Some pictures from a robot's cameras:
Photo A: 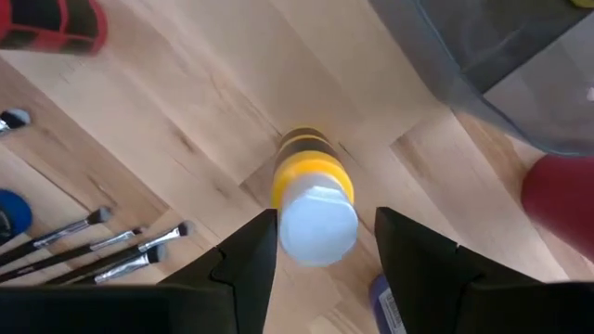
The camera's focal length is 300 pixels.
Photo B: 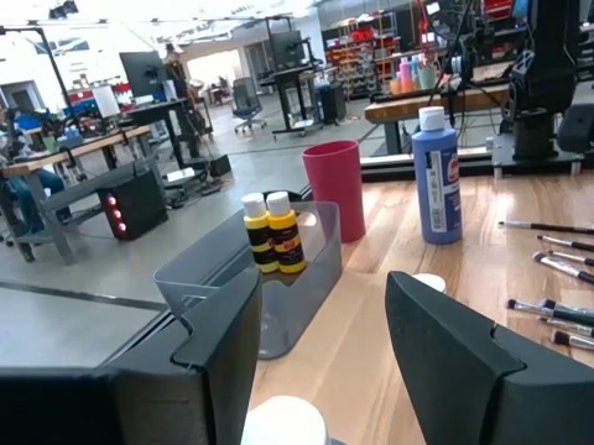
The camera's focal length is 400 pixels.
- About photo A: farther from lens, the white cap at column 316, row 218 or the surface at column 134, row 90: The surface at column 134, row 90.
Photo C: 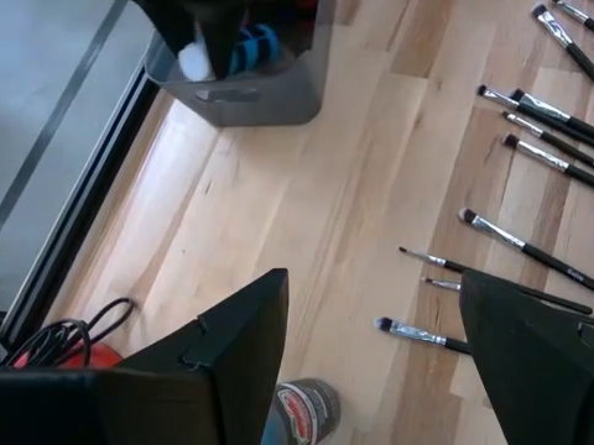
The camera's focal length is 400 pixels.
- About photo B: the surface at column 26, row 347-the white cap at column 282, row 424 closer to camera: The white cap at column 282, row 424.
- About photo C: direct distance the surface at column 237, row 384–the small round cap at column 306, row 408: 175 mm.
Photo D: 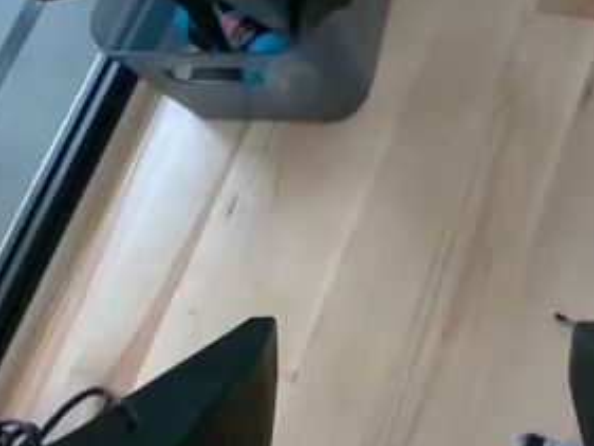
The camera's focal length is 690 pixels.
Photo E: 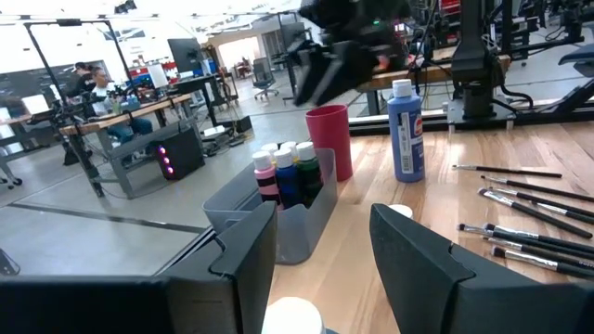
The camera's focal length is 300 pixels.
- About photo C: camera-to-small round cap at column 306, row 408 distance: 227 mm.
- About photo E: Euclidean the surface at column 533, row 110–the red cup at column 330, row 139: 461 mm.
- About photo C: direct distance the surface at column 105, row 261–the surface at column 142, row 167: 99 mm.
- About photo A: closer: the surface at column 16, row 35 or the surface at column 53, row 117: The surface at column 16, row 35.
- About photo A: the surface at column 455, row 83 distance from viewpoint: 182 mm.
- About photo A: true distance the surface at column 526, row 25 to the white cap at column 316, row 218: 175 mm.
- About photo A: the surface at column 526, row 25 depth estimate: 172 mm.
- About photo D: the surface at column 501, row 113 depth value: 356 mm.
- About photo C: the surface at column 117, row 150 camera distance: 430 mm.
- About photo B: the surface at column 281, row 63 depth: 5181 mm.
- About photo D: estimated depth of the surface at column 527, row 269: 321 mm.
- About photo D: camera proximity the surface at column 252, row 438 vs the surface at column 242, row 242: The surface at column 252, row 438.
